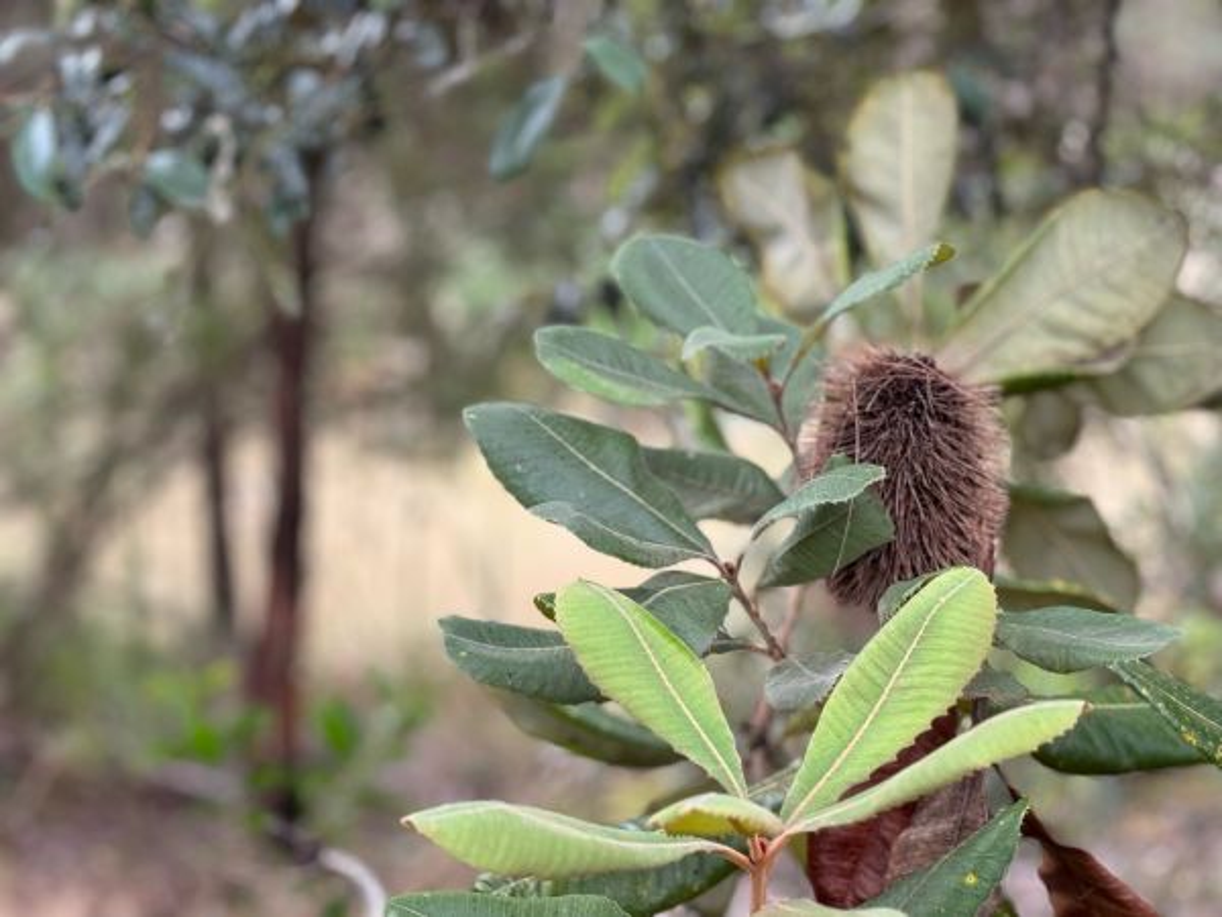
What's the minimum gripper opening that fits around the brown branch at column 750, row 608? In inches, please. 0.2
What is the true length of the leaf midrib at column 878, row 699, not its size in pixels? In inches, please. 3.9
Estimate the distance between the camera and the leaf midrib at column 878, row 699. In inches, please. 29.0
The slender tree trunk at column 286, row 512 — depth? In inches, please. 144.3
